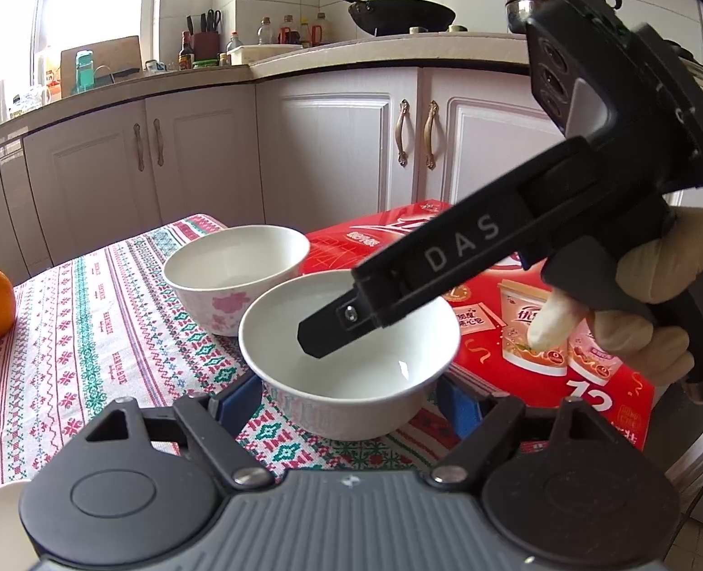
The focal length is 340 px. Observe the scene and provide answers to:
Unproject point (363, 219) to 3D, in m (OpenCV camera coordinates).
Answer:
(0.018, -0.093, 0.476)

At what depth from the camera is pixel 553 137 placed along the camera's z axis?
18.11 inches

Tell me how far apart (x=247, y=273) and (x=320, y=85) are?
0.702m

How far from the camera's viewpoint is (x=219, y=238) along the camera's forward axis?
0.279m

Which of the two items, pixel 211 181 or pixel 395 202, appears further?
pixel 211 181

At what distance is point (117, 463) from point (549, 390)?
10.11 inches

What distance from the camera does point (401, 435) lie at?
0.169 metres

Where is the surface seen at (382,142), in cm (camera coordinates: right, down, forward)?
(6.8, -32.0, 71.1)

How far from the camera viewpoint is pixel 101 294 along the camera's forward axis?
291 millimetres

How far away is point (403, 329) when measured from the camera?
0.592ft

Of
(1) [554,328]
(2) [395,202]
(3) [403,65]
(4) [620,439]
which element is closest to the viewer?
(4) [620,439]

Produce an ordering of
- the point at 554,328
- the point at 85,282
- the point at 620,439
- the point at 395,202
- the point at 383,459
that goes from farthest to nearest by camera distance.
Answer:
the point at 395,202 → the point at 85,282 → the point at 383,459 → the point at 554,328 → the point at 620,439

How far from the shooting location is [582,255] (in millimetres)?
97

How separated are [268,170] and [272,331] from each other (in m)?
1.034

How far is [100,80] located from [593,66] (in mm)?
1453

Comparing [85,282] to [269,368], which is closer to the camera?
[269,368]

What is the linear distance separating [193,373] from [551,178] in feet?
0.728

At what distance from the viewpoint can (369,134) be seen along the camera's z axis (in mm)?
725

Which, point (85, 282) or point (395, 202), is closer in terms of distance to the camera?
point (85, 282)

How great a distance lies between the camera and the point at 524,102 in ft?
1.547

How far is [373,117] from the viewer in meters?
0.697

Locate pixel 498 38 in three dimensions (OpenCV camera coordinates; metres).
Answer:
(0.240, -0.407, 0.405)

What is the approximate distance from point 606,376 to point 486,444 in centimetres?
23.9
